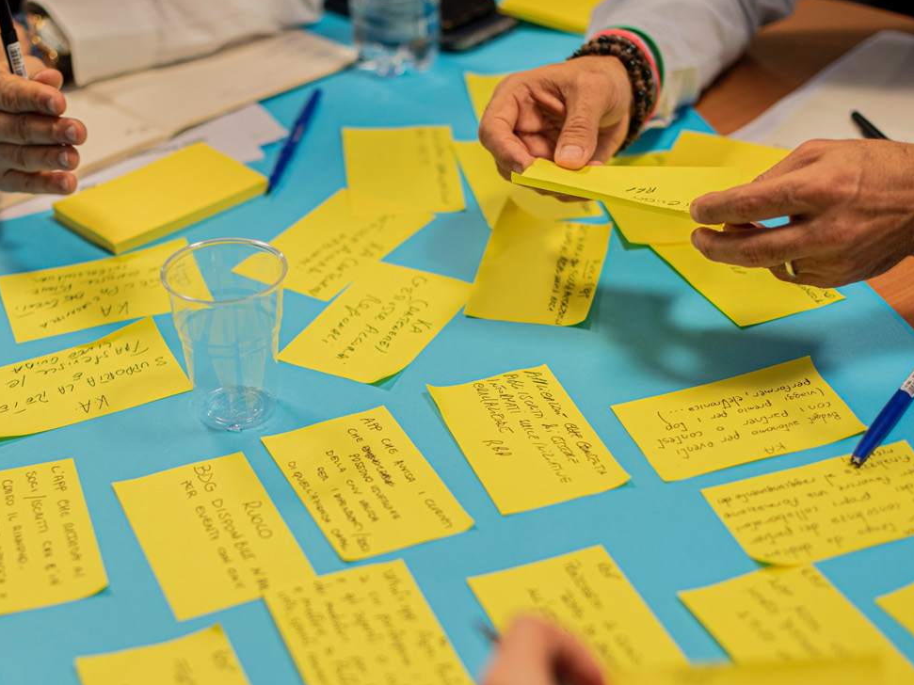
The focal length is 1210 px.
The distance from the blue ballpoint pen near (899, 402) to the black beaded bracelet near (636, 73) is 33.0 centimetres.
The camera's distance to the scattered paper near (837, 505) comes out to 63.0 centimetres.
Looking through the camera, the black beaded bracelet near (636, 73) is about 88.1 centimetres away.
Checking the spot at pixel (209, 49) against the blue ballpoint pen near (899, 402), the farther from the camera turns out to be the spot at pixel (209, 49).
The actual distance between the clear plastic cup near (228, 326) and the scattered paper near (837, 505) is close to 34.1 centimetres.
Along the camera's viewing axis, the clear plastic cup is 68.2 centimetres out.
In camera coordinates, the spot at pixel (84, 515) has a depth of 63.8 centimetres.
